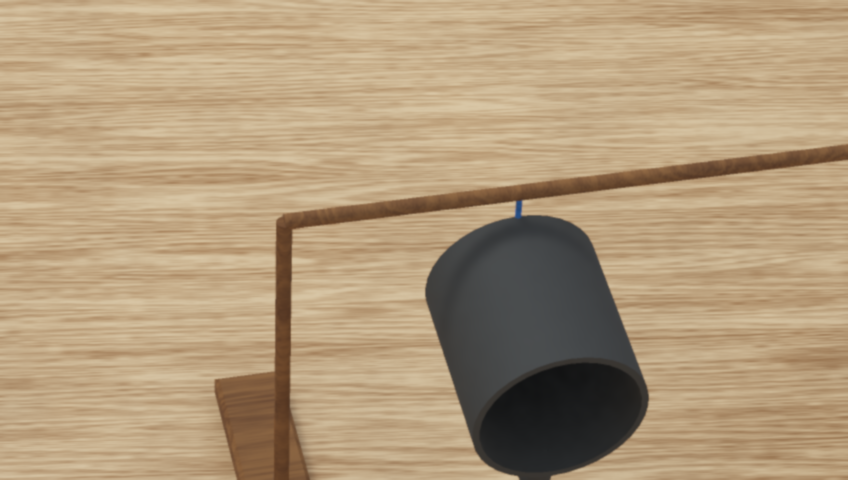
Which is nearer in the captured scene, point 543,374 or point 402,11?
point 543,374

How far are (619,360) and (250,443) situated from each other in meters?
0.215

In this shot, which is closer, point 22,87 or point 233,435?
point 233,435

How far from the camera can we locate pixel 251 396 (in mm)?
1381

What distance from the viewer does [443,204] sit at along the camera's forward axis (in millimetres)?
1237

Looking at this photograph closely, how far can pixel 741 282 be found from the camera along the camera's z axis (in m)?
1.467

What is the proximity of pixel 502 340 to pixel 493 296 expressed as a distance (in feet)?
0.073

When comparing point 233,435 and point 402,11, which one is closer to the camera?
point 233,435

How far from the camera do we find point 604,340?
121.7 cm

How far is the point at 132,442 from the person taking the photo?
54.06 inches

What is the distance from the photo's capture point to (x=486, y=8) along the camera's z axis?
1.617 m

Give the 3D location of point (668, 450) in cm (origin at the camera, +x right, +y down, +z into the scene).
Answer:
(10.9, 9.4, 138.2)

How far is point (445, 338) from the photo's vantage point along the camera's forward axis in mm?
1250

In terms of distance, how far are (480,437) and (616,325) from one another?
7.1 centimetres

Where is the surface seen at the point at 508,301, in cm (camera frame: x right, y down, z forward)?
(3.4, 2.4, 122.7)

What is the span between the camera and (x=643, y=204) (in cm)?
150.6

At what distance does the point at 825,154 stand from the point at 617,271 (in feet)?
0.723
